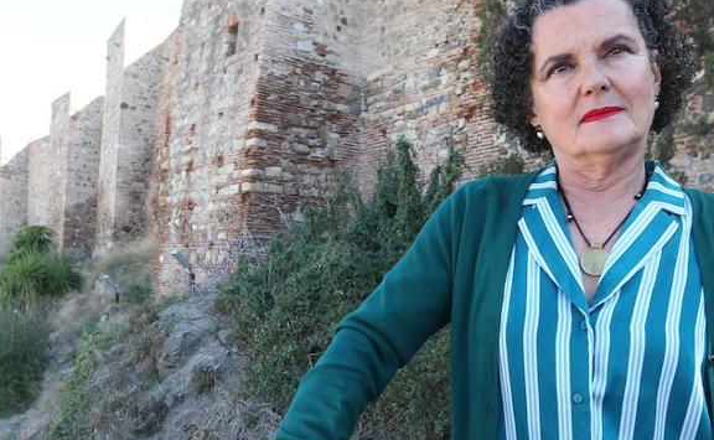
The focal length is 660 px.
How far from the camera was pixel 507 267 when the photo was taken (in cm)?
127

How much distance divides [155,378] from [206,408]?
1.35 metres

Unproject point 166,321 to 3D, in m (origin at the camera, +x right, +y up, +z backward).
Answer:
(-2.24, -1.21, -7.73)

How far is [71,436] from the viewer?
665cm

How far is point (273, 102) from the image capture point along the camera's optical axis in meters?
9.22

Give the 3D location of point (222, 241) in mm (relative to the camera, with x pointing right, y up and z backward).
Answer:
(-1880, -312, -9221)

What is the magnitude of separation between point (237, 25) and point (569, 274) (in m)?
9.28

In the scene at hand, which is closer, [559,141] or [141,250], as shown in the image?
[559,141]

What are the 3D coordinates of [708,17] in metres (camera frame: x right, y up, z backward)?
(2.66, 1.52, -5.02)

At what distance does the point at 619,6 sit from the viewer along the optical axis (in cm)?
141

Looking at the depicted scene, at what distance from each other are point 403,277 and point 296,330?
14.7ft

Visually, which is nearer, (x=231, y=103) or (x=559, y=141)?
(x=559, y=141)

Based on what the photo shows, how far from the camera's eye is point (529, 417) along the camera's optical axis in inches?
46.9

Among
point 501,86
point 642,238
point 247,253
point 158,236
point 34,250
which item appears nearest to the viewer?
point 642,238

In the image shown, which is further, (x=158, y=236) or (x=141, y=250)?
(x=141, y=250)

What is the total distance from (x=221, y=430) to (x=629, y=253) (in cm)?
488

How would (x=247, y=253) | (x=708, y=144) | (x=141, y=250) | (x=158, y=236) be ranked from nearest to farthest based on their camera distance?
(x=708, y=144) < (x=247, y=253) < (x=158, y=236) < (x=141, y=250)

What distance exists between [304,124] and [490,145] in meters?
2.80

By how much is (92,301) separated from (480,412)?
1182 centimetres

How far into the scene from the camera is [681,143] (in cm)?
593

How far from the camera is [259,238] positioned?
884cm

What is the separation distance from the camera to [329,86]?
32.4 feet

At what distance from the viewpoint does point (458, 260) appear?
1.34 m
